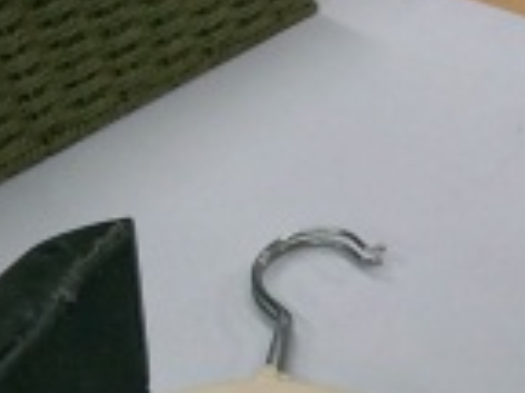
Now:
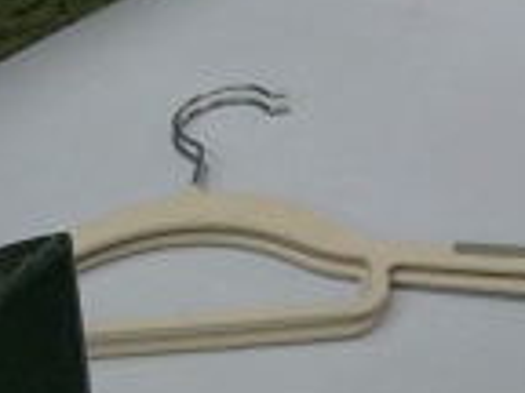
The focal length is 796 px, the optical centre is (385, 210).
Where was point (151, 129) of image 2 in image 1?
[225, 271]
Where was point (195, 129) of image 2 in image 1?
[276, 280]
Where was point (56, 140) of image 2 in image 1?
hidden
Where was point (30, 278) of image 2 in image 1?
on the gripper
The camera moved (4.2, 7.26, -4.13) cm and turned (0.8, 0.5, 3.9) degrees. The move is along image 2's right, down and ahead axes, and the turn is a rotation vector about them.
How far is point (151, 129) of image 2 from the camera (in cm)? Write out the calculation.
In image 1: (225, 271)
Lens distortion: small
Corrected for the turn = (225, 271) rotated by (-0.8, -0.5, -3.9) degrees = (222, 293)
Disparity in y = 293 - 129 = 164 px
Pixels from centre = 293 - 210 = 83 px
Depth = (focal length × move down - pixels from centre × move ahead) / disparity = (796 × 7.26 - 83 × (-4.13)) / 164 = (5778.96 - (-342.79)) / 164 = 6121.75 / 164 = 37.3 cm
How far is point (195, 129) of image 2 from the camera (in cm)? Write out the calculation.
In image 1: (276, 280)
Lens distortion: small
Corrected for the turn = (276, 280) rotated by (-0.8, -0.5, -3.9) degrees = (274, 299)
Disparity in y = 299 - 129 = 170 px
Pixels from centre = 299 - 210 = 89 px
Depth = (focal length × move down - pixels from centre × move ahead) / disparity = (796 × 7.26 - 89 × (-4.13)) / 170 = (5778.96 - (-367.57)) / 170 = 6146.53 / 170 = 36.2 cm
